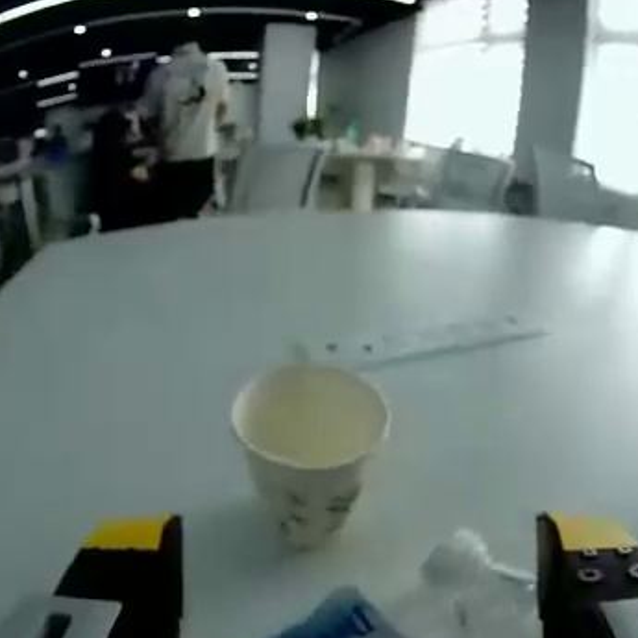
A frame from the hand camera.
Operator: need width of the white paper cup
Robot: 0.066 metres.
